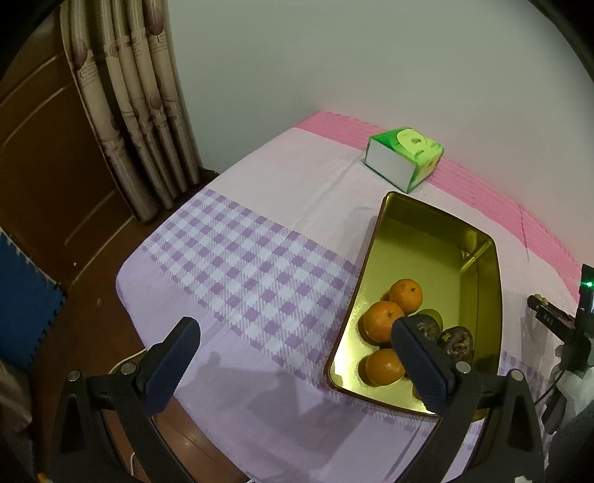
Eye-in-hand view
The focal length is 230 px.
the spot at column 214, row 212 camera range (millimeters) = 306
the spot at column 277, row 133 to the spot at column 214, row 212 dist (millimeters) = 497
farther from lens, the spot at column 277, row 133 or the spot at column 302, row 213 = spot at column 277, row 133
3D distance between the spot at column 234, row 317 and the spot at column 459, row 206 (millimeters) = 406
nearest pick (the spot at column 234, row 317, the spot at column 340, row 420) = spot at column 340, row 420
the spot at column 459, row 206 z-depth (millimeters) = 332
